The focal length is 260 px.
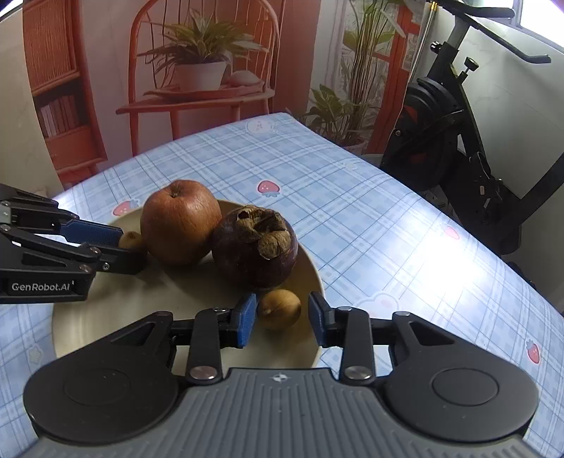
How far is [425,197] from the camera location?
3.436 ft

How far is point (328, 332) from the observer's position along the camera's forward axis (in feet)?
0.29

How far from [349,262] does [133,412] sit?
20.5 centimetres

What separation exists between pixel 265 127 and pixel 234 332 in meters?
0.38

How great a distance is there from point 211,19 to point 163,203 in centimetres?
62.5

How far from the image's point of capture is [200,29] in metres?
0.51

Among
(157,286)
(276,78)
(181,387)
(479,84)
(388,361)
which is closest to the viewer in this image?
(181,387)

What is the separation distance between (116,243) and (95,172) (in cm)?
68.4

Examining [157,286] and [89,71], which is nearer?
[157,286]

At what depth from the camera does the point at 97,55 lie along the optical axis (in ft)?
1.45

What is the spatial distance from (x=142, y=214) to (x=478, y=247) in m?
0.35

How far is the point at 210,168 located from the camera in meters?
0.30

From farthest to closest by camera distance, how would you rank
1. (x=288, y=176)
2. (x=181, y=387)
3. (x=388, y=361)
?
(x=288, y=176) → (x=388, y=361) → (x=181, y=387)

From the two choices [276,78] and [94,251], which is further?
[276,78]

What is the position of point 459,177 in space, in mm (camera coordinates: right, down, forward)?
(662, -203, 786)

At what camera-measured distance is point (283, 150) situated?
349mm

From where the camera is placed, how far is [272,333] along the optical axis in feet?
0.54

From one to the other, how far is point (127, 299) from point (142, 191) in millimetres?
144

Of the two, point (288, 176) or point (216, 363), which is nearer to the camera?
point (216, 363)

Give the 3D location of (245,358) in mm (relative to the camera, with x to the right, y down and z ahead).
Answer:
(-21, 80, 152)

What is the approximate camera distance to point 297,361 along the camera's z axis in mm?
141

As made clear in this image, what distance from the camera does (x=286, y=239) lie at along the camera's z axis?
164 mm

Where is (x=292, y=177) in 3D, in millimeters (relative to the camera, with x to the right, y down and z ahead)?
(16, -64, 305)
